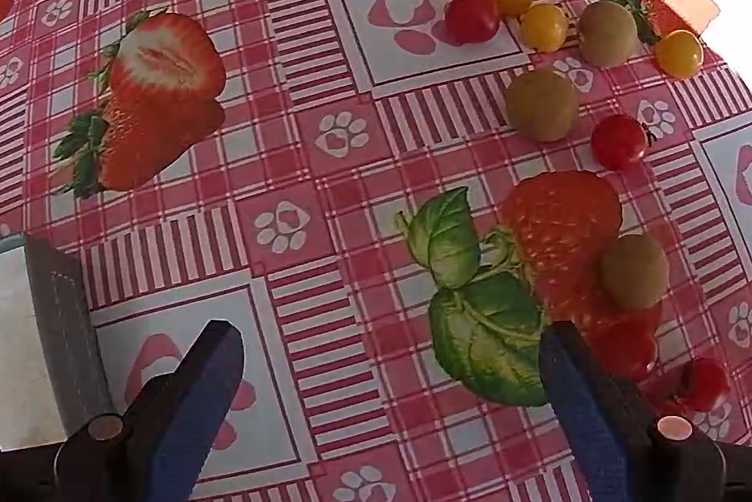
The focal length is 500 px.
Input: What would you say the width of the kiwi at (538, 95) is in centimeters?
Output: 3 centimetres
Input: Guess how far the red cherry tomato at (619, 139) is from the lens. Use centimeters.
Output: 17 centimetres
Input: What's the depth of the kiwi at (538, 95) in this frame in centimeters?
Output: 16 centimetres
